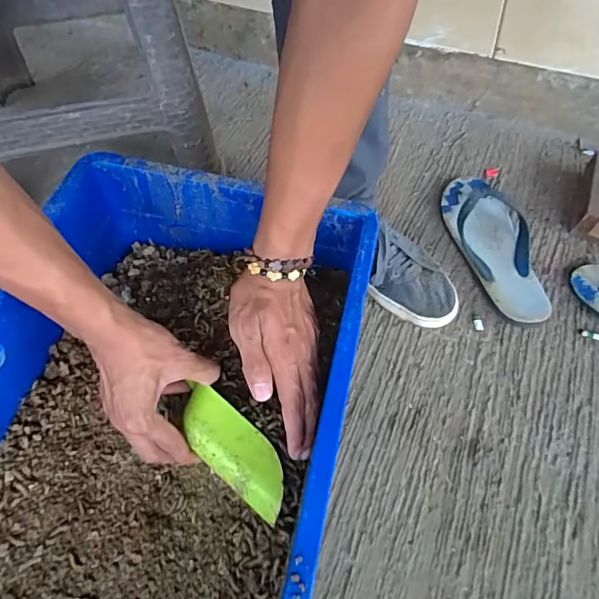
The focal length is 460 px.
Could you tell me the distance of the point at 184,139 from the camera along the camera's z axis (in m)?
0.655

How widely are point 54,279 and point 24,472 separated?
233 millimetres

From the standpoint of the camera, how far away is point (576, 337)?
0.634 metres

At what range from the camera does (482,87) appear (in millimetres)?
809

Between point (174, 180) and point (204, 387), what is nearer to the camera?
point (204, 387)

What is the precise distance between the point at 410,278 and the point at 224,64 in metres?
0.627

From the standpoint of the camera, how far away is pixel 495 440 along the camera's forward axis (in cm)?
56.3

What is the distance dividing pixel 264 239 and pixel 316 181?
0.075 metres

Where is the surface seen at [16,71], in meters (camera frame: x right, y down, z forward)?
(-0.524, -0.425, 0.797)

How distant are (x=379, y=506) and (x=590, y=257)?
48.6cm

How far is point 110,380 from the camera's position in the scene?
0.381 meters

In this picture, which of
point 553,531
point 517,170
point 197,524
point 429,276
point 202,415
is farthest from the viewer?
point 517,170

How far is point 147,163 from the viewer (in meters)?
0.487

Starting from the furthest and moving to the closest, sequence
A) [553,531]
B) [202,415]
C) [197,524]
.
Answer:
[553,531] > [197,524] > [202,415]

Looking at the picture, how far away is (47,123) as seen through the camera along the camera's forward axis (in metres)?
0.575

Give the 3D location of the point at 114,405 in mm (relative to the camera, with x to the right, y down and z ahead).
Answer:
(-155, 85, 385)

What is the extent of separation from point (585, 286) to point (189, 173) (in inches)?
22.20

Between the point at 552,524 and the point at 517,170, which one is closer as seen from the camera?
the point at 552,524

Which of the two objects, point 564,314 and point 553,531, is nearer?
point 553,531

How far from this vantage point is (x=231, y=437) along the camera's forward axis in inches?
16.35

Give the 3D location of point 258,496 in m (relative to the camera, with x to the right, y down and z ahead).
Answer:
(-0.035, 0.161, 0.398)

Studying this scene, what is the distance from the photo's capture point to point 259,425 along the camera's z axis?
42.4cm

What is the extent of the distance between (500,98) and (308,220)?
0.650m
